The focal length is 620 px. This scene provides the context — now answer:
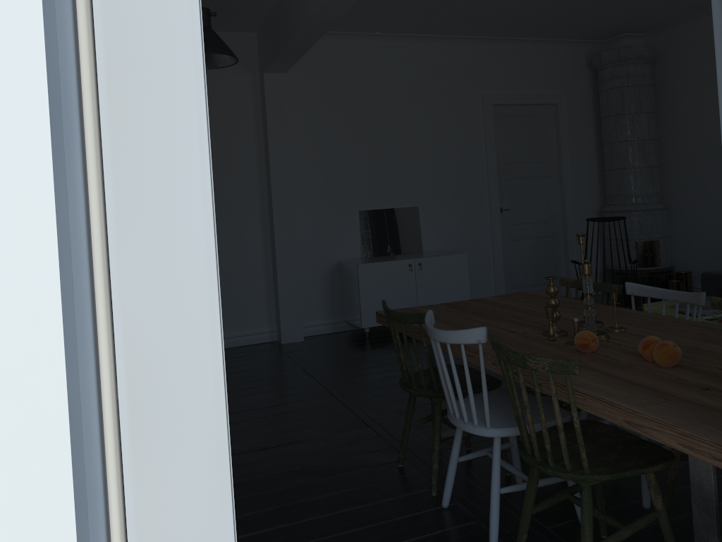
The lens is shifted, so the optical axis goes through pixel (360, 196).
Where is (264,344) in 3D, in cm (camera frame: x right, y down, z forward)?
(-94, 145, 609)

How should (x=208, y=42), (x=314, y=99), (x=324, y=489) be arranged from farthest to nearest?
(x=314, y=99) → (x=208, y=42) → (x=324, y=489)

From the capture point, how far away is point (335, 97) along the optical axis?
6.53m

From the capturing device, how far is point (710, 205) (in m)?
6.85

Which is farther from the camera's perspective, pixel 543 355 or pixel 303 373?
pixel 303 373

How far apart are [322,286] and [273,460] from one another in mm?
3165

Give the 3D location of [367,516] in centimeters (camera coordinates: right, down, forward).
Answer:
(3, 135, 263)

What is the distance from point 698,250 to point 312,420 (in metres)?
5.25

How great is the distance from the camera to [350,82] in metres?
6.59

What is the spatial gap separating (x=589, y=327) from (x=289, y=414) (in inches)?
86.5

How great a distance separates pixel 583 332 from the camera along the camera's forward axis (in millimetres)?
2332

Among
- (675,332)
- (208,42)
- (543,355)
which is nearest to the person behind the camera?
(543,355)

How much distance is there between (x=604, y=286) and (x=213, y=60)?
2.46 m

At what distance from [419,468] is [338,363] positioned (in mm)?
2166

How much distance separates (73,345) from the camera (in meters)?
0.19

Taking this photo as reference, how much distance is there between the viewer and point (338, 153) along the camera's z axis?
652cm

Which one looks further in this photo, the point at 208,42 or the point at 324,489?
the point at 208,42

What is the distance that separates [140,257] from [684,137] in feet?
25.8

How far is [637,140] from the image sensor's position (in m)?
7.15

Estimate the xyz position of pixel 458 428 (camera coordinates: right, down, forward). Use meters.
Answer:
(0.39, 0.92, 2.47)

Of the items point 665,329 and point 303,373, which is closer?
point 665,329

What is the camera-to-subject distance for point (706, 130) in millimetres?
6836

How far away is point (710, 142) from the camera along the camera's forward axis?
6.80m
